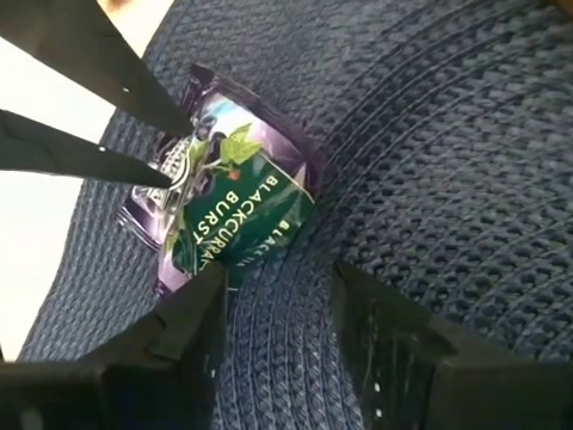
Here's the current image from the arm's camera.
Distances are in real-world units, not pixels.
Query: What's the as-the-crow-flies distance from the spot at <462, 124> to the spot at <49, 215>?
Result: Roughly 16.4 cm in a straight line.
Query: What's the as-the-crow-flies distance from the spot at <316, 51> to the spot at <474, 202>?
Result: Roughly 6.1 cm in a straight line.
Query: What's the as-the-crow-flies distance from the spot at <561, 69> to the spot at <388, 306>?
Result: Roughly 6.9 cm in a straight line.
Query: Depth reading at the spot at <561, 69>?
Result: Around 9.5 cm.
